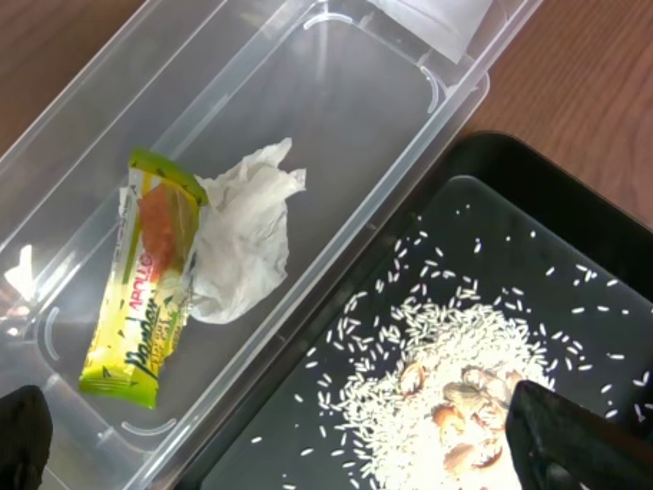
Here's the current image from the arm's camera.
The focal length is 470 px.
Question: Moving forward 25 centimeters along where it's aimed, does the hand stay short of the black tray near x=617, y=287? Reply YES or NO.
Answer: NO

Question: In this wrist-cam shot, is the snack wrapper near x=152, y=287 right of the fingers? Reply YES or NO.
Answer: NO

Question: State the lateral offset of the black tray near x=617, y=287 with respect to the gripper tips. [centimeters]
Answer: 19.6 centimeters to the right

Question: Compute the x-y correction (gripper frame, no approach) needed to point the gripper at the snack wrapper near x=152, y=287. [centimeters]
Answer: 6.1 centimeters to the left, 4.3 centimeters down

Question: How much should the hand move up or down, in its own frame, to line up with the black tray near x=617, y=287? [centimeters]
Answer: 5.3 centimeters down

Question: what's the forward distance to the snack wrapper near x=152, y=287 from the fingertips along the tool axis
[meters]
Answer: 0.138 meters

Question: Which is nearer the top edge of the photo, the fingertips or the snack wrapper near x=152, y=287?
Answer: the snack wrapper near x=152, y=287

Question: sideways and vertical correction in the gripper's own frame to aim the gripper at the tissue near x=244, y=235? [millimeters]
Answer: 15 millimeters to the left, 25 millimeters down

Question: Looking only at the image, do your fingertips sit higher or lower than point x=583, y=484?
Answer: higher

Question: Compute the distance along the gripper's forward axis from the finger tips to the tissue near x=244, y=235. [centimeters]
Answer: 16.5 centimeters

